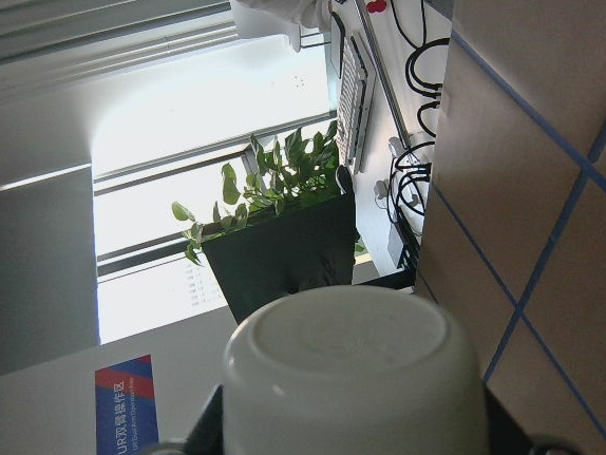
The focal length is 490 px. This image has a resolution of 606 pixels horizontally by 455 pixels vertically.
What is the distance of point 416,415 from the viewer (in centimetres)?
9.4

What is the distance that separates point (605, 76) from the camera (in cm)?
36.0

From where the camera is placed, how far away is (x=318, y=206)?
96.4 cm

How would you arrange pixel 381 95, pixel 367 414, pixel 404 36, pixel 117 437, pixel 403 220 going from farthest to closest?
pixel 117 437 > pixel 403 220 > pixel 381 95 > pixel 404 36 > pixel 367 414

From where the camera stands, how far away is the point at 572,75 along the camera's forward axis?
393 millimetres

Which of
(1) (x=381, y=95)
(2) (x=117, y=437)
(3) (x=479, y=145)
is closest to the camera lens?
(3) (x=479, y=145)

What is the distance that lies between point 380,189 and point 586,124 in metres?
0.82

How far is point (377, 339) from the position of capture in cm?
10.8

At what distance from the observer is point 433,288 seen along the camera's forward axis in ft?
2.85

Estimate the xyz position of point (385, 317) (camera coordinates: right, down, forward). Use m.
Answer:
(0.019, 0.021, 0.115)

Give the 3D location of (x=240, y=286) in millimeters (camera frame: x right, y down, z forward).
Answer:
(-138, 130, 1083)

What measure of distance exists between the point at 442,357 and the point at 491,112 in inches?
18.90

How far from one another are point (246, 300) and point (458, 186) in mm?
633

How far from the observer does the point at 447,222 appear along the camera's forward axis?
722mm

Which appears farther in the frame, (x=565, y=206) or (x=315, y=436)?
(x=565, y=206)

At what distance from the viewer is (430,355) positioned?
0.10m

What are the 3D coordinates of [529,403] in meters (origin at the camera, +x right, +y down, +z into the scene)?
(0.296, 0.231, 0.637)

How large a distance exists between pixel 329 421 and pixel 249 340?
0.03m

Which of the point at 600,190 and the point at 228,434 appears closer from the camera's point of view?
the point at 228,434

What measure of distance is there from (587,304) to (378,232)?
0.94 metres

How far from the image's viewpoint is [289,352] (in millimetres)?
105

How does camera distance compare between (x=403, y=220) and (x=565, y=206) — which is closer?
(x=565, y=206)

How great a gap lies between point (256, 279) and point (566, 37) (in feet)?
2.64
